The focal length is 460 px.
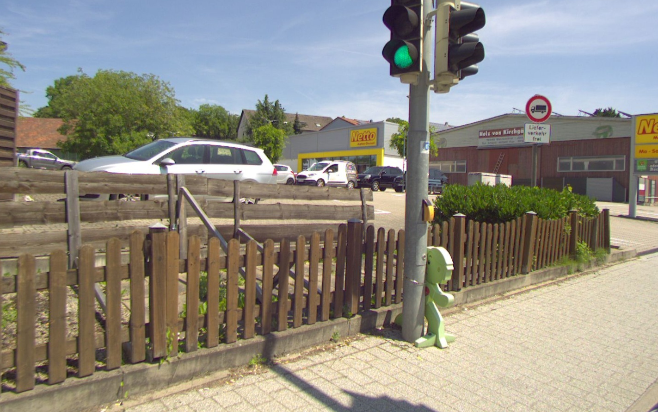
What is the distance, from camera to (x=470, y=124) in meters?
48.9

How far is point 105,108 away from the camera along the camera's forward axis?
6177cm

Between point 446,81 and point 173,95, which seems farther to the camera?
point 173,95

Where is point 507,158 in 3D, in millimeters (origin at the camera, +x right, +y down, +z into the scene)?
(17285, -4548, 46350)

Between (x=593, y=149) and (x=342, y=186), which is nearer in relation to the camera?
(x=342, y=186)

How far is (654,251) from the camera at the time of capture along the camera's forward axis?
37.1 ft

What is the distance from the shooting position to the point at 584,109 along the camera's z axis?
136ft

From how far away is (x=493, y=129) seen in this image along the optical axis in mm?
47250

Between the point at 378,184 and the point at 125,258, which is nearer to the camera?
the point at 125,258

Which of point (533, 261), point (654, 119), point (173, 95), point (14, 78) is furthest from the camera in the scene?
point (173, 95)

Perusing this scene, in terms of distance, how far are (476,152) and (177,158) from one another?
141 ft

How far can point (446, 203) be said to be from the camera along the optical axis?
8.60 m

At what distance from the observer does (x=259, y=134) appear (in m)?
35.8

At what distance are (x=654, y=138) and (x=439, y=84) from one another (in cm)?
2211

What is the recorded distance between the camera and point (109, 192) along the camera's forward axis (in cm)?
453

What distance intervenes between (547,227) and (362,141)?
4444 cm

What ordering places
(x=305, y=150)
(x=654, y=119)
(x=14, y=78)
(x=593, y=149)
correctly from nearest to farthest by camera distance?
(x=14, y=78) → (x=654, y=119) → (x=593, y=149) → (x=305, y=150)

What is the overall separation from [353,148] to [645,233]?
37.8 metres

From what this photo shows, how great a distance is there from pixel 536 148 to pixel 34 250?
152 ft

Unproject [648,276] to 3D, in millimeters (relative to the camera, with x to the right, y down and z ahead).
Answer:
(5230, 1107, 8116)

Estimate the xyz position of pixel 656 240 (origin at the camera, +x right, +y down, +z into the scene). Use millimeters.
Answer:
(8819, 896, 13321)

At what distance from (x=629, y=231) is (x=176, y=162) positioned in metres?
13.7

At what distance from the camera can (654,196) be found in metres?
40.9
